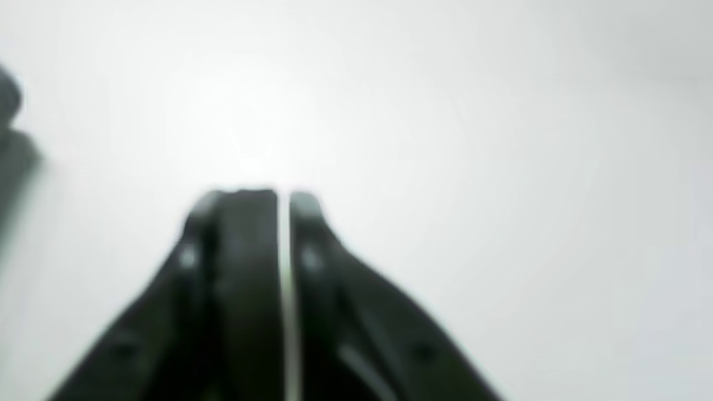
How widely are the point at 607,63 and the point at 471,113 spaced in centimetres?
3.9

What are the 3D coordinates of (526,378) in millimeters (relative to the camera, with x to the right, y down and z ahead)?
(39, 42, 169)

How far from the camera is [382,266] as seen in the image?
18.0 centimetres

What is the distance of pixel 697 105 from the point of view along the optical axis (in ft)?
0.655

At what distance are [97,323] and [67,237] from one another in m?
0.025

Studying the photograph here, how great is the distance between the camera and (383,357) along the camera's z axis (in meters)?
0.082

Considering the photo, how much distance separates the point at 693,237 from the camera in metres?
0.185

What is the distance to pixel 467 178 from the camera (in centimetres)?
19.0

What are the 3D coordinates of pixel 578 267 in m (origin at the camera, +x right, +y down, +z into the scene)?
(0.053, 0.017, 0.181)

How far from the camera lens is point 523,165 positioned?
0.192 meters

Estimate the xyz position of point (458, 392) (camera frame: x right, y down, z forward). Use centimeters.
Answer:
(1.1, 2.1, 7.6)

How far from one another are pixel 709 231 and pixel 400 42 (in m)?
0.092

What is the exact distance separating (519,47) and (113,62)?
0.365ft

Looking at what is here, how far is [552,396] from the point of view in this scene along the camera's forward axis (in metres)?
0.168

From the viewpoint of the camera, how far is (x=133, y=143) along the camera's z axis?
0.628 feet

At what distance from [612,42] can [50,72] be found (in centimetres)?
15.3

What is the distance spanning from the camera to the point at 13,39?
0.670 feet

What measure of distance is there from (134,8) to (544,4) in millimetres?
114
